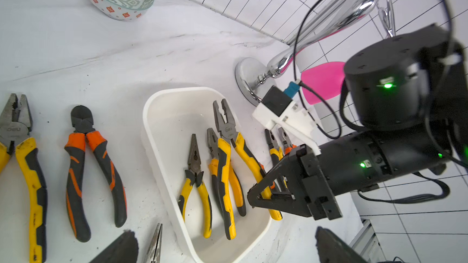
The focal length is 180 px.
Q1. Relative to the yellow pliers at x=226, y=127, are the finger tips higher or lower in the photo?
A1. lower

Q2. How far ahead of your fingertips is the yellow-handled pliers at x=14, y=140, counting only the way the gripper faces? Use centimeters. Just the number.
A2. 10.9

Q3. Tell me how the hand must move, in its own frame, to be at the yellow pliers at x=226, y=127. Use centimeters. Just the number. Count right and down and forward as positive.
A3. 0.7, 2.5, 17.8

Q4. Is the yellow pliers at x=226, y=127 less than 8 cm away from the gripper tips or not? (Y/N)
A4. N

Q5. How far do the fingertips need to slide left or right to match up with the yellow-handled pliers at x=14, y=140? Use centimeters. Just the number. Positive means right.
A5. -22.2

